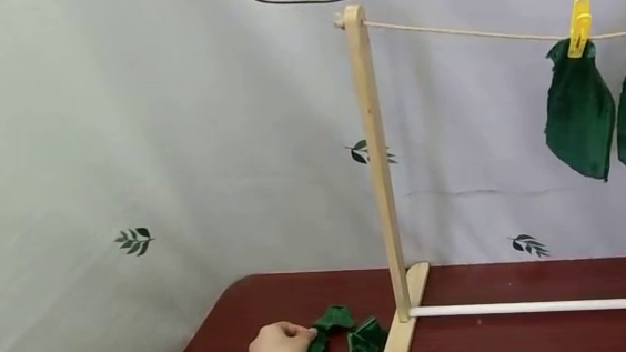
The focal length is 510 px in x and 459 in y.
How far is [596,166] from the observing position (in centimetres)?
46.0

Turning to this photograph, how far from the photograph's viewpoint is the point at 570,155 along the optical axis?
1.579 ft

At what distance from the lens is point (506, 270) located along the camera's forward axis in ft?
2.388

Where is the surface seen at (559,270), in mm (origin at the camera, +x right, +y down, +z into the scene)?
(350, 155, 684)

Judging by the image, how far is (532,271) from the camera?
70.4cm

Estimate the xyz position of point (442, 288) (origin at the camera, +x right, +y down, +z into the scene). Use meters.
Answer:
(0.182, 0.184, 0.732)

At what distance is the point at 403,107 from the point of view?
620 mm

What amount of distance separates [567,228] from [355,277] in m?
0.377

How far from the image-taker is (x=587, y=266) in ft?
2.208

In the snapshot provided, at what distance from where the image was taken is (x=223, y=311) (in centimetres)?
84.2

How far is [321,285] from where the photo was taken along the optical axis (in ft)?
2.881

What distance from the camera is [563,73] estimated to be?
434mm

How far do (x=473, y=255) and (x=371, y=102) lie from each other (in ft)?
1.211

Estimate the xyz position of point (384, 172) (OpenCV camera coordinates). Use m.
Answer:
(0.072, -0.004, 0.543)
